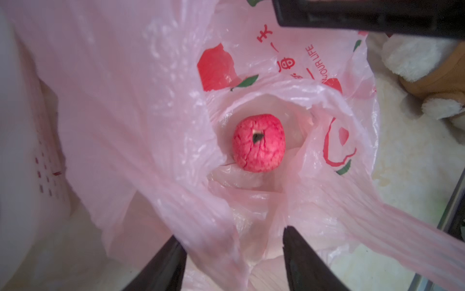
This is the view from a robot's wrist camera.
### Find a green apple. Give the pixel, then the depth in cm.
Not in this picture.

### Can the camera see the apple right now? (Y/N)
Y.

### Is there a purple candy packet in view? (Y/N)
N.

